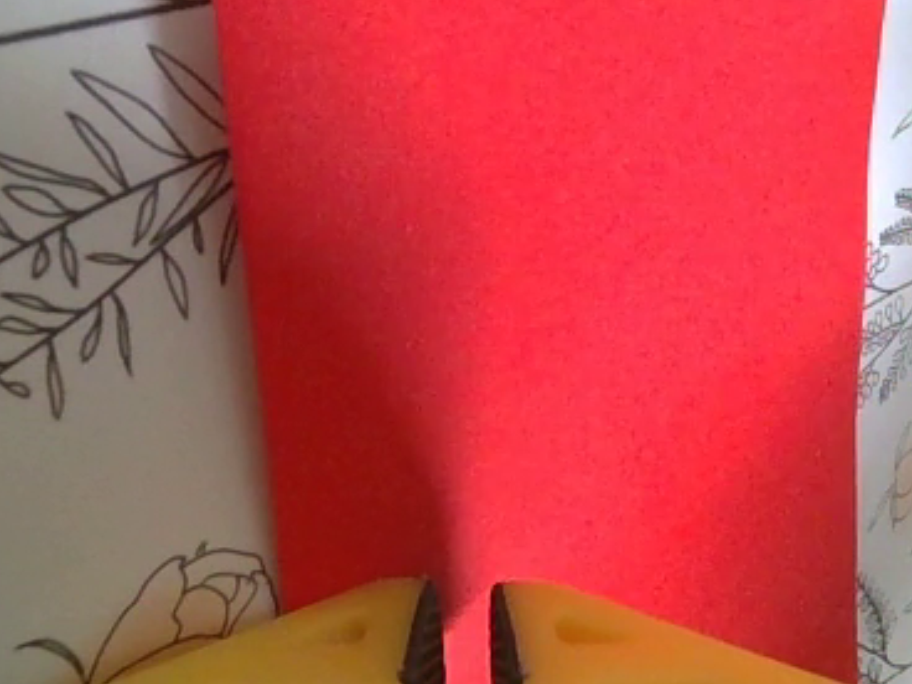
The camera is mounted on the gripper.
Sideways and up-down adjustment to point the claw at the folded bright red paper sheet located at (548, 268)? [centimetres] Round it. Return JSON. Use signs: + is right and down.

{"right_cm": 1, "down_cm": -3}

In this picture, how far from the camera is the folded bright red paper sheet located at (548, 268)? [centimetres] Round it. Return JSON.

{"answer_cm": 9}

